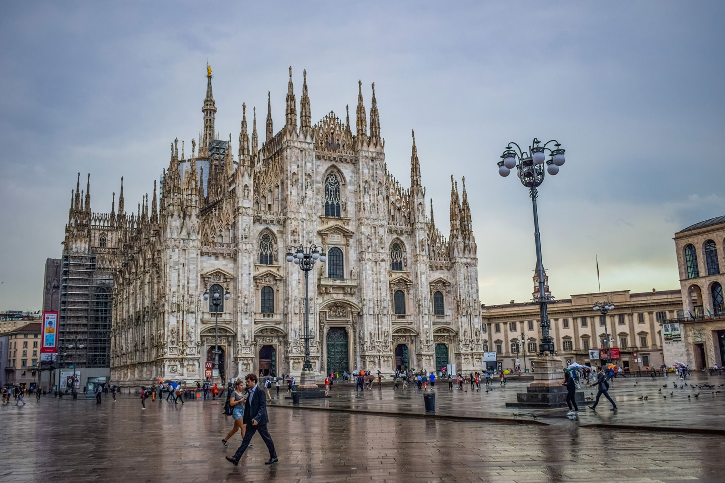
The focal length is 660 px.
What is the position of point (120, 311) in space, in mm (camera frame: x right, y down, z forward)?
(-26019, 7554, 70625)

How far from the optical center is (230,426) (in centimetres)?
1992

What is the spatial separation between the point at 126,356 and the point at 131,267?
8781 mm

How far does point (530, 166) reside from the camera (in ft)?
72.4

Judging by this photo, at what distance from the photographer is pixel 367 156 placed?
5725 cm

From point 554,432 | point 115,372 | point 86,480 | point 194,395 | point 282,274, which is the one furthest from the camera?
point 115,372

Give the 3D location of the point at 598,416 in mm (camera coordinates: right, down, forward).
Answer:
(6114, 4538, 16984)

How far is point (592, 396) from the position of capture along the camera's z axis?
26.1m

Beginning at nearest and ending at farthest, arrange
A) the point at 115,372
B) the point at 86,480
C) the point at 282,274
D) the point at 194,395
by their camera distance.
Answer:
1. the point at 86,480
2. the point at 194,395
3. the point at 282,274
4. the point at 115,372

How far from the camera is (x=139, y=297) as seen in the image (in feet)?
200

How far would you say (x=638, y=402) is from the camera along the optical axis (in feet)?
74.0

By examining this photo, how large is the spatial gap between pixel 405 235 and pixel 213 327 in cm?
1891

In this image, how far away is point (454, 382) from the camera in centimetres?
5328

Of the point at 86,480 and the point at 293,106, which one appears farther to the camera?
the point at 293,106

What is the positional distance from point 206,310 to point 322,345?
32.7ft

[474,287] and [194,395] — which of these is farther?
[474,287]

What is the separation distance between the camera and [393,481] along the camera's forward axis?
8.98 meters

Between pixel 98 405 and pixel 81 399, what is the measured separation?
46.9 feet

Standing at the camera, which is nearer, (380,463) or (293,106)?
(380,463)

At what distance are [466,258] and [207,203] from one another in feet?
99.3

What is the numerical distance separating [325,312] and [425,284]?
9.36 m

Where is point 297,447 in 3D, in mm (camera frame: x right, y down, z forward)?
(-1307, 4165, 13266)

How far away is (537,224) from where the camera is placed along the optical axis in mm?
21766
